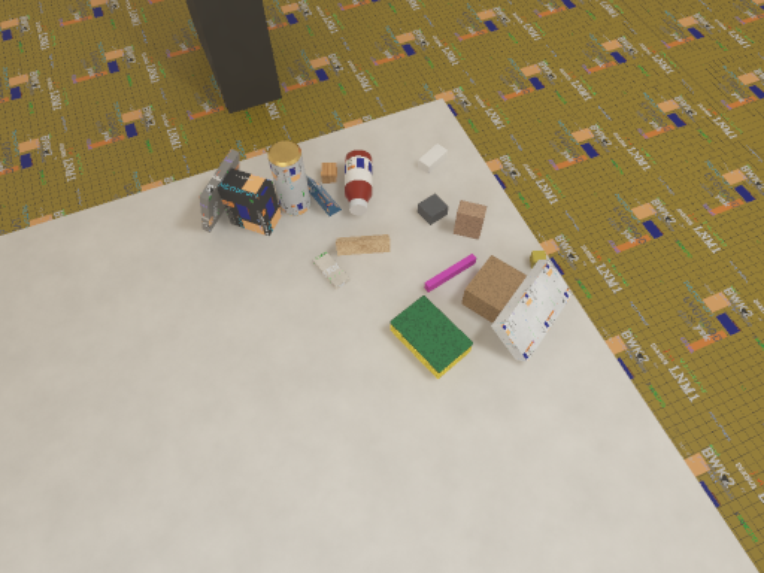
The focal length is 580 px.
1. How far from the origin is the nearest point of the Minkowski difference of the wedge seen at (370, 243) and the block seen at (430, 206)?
6.8 cm
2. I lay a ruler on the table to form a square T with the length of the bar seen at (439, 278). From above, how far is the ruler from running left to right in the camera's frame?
57°
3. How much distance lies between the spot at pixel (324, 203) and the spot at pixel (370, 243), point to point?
11.6 cm
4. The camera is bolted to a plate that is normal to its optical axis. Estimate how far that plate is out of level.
30°
